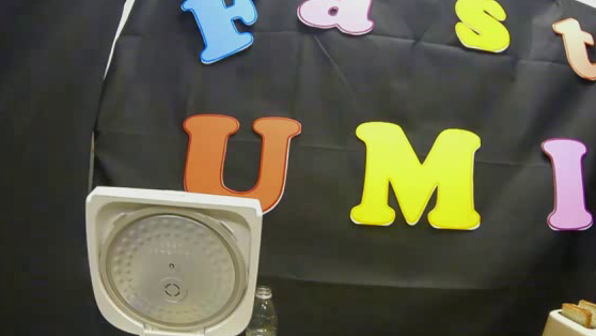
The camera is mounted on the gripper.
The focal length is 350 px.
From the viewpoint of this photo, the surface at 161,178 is 83 centimetres away.
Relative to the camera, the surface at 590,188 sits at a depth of 67 centimetres.
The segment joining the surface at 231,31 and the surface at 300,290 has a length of 81 centimetres.
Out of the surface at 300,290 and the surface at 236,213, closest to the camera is the surface at 236,213.
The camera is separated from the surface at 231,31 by 89 centimetres.
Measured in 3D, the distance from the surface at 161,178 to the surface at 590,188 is 115 centimetres.
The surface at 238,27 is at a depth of 90 centimetres.
